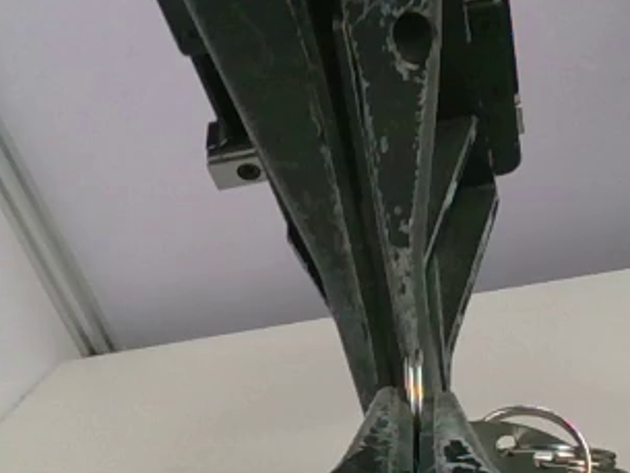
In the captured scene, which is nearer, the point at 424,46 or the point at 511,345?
the point at 424,46

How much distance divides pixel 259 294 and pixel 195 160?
0.151 metres

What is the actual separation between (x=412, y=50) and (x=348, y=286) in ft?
0.143

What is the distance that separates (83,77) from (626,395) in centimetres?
59.1

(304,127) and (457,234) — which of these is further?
(457,234)

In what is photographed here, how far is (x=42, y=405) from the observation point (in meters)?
0.897

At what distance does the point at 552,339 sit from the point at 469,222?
1.616ft

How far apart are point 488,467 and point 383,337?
0.061 metres

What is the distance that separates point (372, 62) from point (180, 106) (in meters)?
0.732

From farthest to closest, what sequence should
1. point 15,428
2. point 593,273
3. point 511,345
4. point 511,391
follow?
point 15,428 → point 593,273 → point 511,345 → point 511,391

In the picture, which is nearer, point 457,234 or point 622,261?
point 457,234

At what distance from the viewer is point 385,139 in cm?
16.1

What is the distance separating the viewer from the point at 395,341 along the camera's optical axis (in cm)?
16.4

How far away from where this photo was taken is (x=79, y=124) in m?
0.918

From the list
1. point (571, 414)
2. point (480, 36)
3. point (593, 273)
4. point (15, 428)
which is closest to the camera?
point (480, 36)

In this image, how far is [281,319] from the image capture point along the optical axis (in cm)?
94.3

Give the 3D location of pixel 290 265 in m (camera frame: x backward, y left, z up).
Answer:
(-0.912, 0.022, -0.030)

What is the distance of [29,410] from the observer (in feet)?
2.933

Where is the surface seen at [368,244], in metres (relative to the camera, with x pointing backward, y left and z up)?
(-0.166, -0.010, -0.002)

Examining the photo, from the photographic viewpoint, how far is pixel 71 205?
96.4cm

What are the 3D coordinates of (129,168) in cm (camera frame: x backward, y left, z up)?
(-92.0, 18.0, 6.5)

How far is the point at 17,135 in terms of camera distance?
947 mm

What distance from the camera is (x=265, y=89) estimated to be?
16.4 cm
